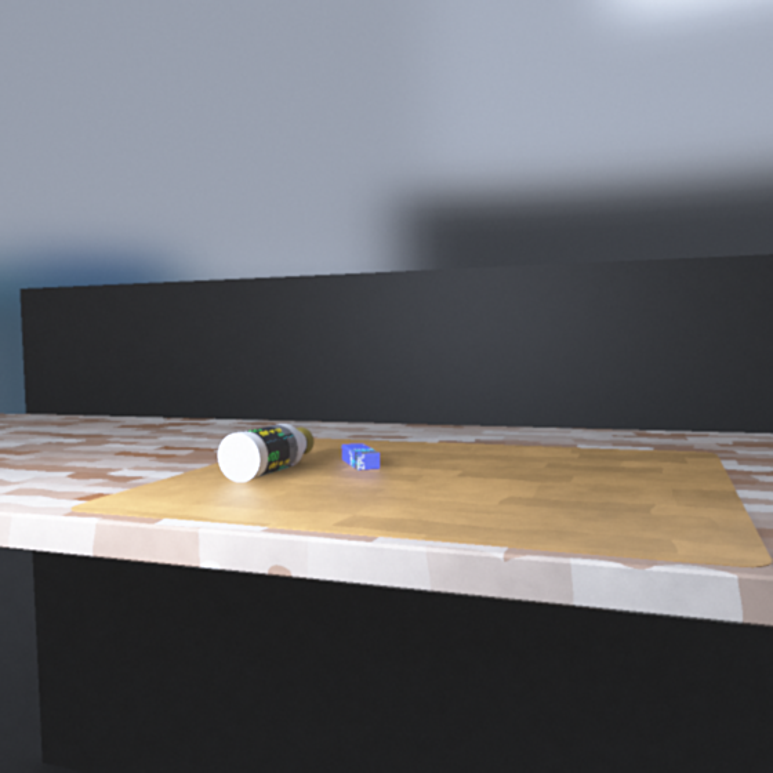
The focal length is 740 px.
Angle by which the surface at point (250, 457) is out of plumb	0 deg
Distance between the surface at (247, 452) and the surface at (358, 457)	4.6 inches
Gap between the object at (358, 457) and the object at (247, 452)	1.3 inches
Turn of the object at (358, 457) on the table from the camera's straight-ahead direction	16 deg
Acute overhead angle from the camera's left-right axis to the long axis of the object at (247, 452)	67 deg
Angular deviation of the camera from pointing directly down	86 deg
